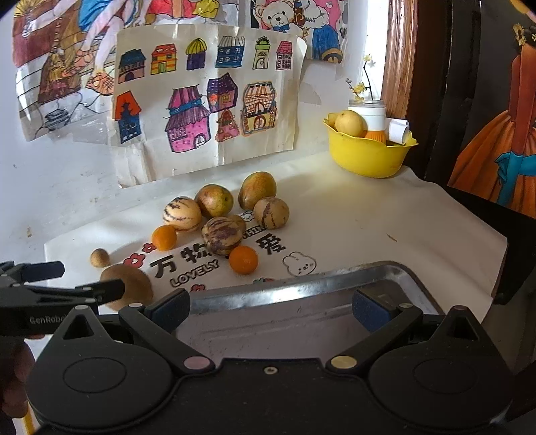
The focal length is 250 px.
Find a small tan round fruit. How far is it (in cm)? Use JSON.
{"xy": [270, 212], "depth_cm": 34.3}
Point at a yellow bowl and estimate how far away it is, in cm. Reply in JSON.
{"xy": [367, 157], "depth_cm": 45.0}
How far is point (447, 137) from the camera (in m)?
0.612
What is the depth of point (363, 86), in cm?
48.5
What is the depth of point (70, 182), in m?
0.305
